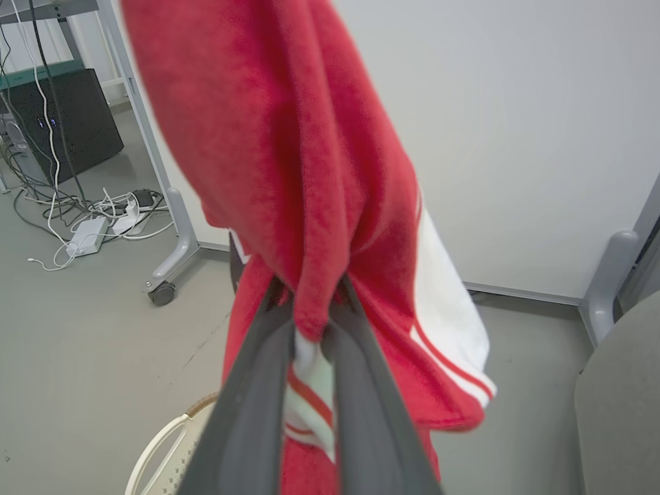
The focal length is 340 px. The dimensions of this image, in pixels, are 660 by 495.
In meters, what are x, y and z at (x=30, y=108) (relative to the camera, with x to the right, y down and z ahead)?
(-1.253, -0.582, 1.293)

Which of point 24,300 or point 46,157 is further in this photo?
point 46,157

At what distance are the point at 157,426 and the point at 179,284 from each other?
0.398 metres

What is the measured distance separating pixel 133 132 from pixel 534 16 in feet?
7.989

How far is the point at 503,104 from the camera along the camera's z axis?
0.519 metres

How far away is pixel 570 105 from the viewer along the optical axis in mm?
493

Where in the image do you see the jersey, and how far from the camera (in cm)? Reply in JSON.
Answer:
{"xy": [315, 172], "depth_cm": 7.3}

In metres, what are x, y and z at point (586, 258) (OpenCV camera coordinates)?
(0.465, 0.019, 0.618)

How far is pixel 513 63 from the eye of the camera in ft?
1.593

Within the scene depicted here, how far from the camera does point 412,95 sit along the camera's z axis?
550 mm

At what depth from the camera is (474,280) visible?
0.720 meters

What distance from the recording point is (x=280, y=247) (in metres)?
0.082

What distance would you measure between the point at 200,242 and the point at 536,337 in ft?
2.756

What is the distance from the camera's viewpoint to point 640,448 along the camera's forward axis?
30.1cm

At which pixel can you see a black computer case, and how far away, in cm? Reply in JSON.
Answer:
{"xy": [54, 117], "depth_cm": 139.7}

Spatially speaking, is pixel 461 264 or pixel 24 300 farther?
pixel 24 300

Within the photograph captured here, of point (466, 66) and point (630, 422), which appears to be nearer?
point (630, 422)

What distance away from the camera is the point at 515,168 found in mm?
566

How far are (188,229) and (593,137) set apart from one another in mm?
882
